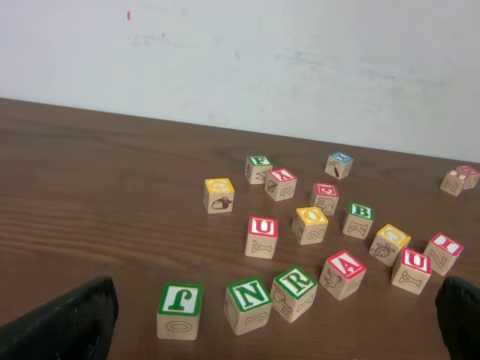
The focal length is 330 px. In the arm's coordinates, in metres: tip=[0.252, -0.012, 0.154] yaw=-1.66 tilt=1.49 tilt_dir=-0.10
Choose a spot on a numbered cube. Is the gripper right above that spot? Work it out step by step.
Numbered cube: pixel (344, 269)
Where the gripper would land: below the picture
Gap right in the picture ~ 0.092 m
Gap up in the picture ~ 0.155 m
Picture right, in the arm's axes = (cos(yaw), sin(yaw)) = (cos(-1.66), sin(-1.66)) = (-0.089, -0.996)
Picture up, in the arm's axes = (-sin(yaw), cos(yaw)) = (0.996, -0.089)
Move = gap right * picture right + gap up * picture up = 0.092 * (-0.089, -0.996) + 0.155 * (0.996, -0.089) = (0.146, -0.105) m
Goal = tip + move = (0.252, -0.012) + (0.146, -0.105) = (0.398, -0.117) m
Length of the move = sqrt(0.146**2 + (-0.105)**2) = 0.180 m
Lined up (within 0.02 m)? 0.180 >= 0.02, so no
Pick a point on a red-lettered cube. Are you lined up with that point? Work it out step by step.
Red-lettered cube: pixel (444, 249)
Where the gripper would land: below the picture
Gap right in the picture ~ 0.214 m
Gap up in the picture ~ 0.203 m
Picture right, in the arm's axes = (cos(yaw), sin(yaw)) = (cos(-1.66), sin(-1.66)) = (-0.089, -0.996)
Picture up, in the arm's axes = (-sin(yaw), cos(yaw)) = (0.996, -0.089)
Move = gap right * picture right + gap up * picture up = 0.214 * (-0.089, -0.996) + 0.203 * (0.996, -0.089) = (0.183, -0.231) m
Goal = tip + move = (0.252, -0.012) + (0.183, -0.231) = (0.435, -0.243) m
Length of the move = sqrt(0.183**2 + (-0.231)**2) = 0.295 m
Lined up (within 0.02 m)? 0.295 >= 0.02, so no
